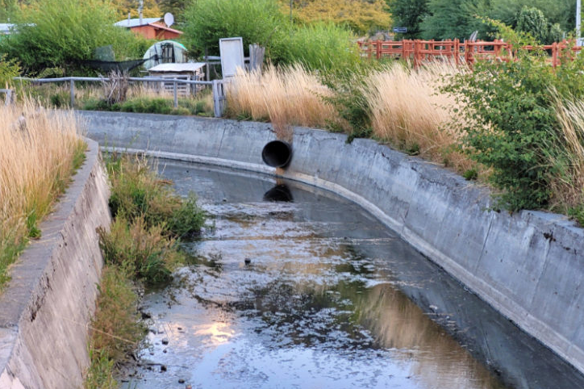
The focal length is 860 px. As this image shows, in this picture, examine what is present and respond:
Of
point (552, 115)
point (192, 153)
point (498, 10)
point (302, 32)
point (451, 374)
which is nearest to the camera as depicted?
point (451, 374)

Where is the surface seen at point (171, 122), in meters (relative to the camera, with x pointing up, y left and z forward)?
(1.98, 3.31, 23.59)

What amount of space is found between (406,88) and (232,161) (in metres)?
7.31

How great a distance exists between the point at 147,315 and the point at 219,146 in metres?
13.3

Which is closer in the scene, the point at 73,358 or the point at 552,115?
the point at 73,358

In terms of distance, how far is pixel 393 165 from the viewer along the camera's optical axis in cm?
1423

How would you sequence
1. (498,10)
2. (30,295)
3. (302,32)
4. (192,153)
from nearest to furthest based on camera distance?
(30,295), (192,153), (302,32), (498,10)

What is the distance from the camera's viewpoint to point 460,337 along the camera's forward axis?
8.60 metres

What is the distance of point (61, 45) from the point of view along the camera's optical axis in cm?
3327

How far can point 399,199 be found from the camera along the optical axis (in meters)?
13.7

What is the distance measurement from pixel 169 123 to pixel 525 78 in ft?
50.1

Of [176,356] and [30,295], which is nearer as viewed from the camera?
[30,295]

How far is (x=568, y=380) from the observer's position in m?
7.31

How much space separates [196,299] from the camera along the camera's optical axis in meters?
9.80

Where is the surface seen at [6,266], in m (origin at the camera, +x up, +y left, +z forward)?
(-0.50, 1.97, 5.92)

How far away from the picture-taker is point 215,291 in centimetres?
1009

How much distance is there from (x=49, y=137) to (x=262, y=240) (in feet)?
12.3

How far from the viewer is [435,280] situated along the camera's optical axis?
10652mm

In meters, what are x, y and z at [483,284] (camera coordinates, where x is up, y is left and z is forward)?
(-1.02, -2.18, 9.78)

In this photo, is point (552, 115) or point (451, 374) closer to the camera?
point (451, 374)

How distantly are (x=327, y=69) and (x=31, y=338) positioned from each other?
1925cm

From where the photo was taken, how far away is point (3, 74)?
68.7ft

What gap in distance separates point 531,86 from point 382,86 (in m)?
6.51
